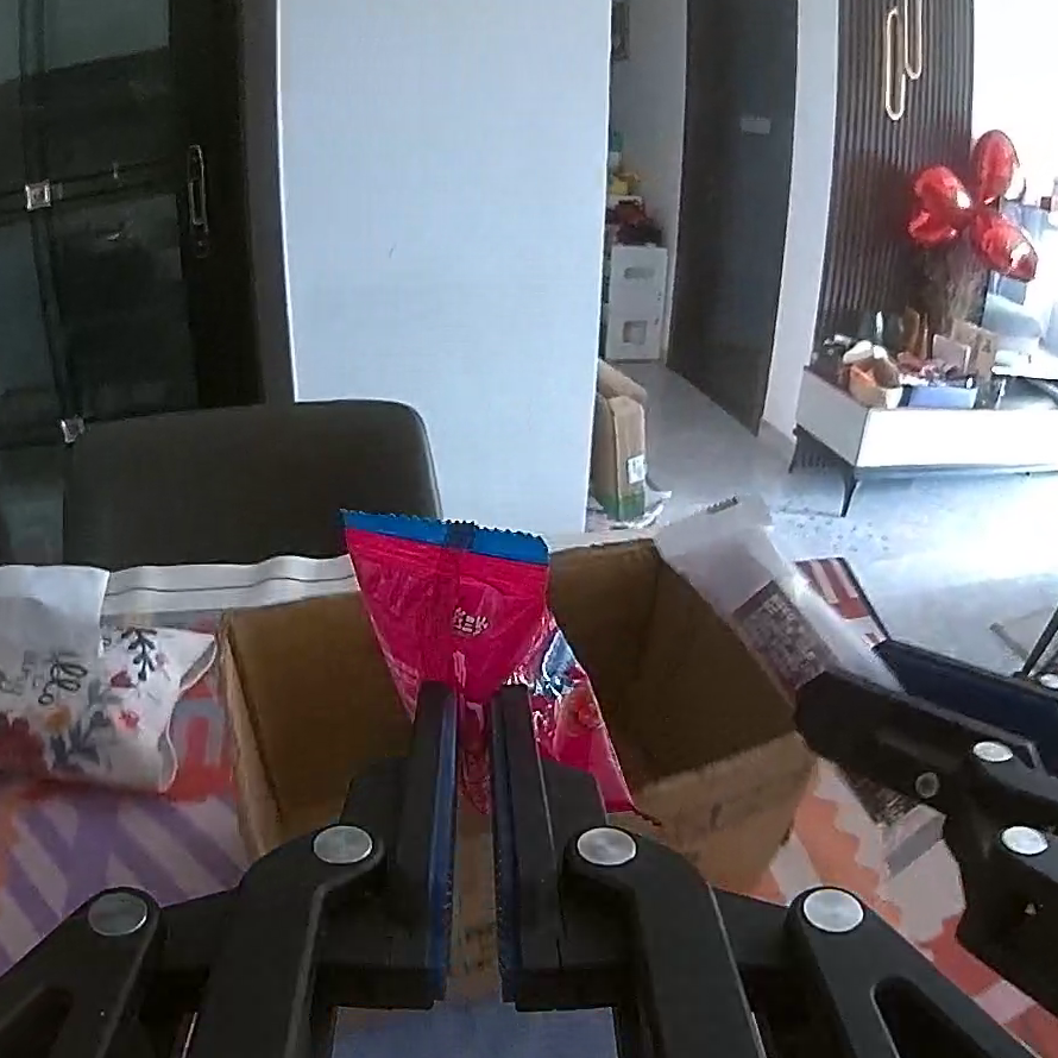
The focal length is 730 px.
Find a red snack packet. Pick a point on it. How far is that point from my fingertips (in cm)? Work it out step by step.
Where the fingertips would meet: at (470, 710), depth: about 13.1 cm
Red snack packet: at (457, 599), depth: about 12.1 cm
Ahead = object depth - fingertip depth = 12.1 - 13.1 = -1.0 cm
Right of the fingertips: about -0.2 cm
Down from the fingertips: about -2.1 cm
Distance = sqrt(ahead^2 + right^2 + down^2) = sqrt((-1.0)^2 + (-0.2)^2 + (-2.1)^2) = 2.3 cm
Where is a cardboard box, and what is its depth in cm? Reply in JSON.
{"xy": [720, 792], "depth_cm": 24.6}
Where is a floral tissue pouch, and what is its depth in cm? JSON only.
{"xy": [61, 717], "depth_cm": 37.9}
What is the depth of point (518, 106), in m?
1.163
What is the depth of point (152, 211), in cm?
121.7
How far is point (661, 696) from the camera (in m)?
0.403
